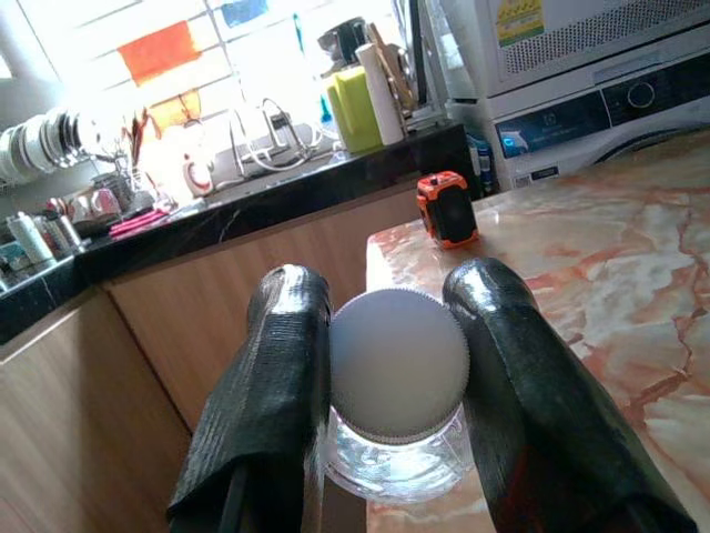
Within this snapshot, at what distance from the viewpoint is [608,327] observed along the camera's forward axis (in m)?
0.353

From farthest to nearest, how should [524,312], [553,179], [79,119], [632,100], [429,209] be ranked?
[79,119] → [632,100] → [553,179] → [429,209] → [524,312]

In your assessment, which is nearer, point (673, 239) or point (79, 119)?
point (673, 239)

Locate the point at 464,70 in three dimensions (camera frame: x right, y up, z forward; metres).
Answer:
(0.264, 0.476, 1.093)

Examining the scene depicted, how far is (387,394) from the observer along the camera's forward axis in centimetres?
8.2

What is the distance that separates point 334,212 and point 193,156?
70.7cm

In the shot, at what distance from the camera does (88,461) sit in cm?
103.8

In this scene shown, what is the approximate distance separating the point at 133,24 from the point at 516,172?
1323 millimetres

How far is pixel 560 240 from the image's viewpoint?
53.2cm

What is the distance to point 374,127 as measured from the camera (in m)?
1.129

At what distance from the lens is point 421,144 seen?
1069 mm

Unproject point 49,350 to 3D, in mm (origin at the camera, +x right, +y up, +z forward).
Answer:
(-708, -197, 1030)

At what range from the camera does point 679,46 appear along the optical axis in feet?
2.773

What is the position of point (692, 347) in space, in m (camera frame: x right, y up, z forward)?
(0.231, -0.056, 0.305)

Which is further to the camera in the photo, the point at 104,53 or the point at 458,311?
the point at 104,53

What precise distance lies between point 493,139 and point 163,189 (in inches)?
45.52

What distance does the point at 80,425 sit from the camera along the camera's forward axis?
41.23 inches

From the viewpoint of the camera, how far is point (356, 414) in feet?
0.270

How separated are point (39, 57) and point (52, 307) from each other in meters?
0.957

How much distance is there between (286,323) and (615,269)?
438mm

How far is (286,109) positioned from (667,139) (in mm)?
1105

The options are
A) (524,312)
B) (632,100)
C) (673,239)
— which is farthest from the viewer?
(632,100)

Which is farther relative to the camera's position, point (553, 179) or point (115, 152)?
point (115, 152)
